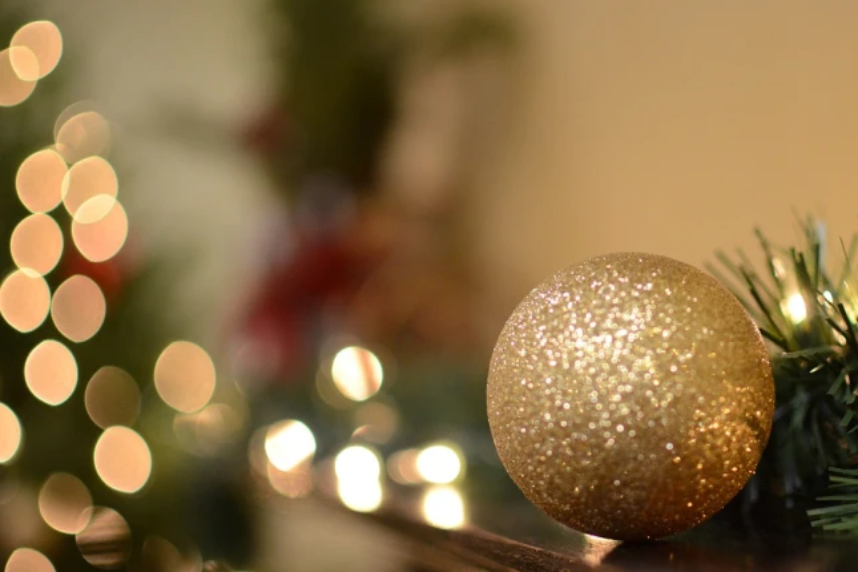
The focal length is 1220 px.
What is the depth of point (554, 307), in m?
0.303
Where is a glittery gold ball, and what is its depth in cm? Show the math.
Location: (631, 397)
Edge pixels: (492, 431), (766, 359)
Apparent span = √((766 − 492)² + (431 − 359)²) = 283 px
True span ≈ 6.9 cm
Depth = focal length × true span / apparent span = 1220 × 6.9 / 283 = 29.7 cm
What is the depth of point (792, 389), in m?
0.331
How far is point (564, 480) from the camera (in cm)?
29.9
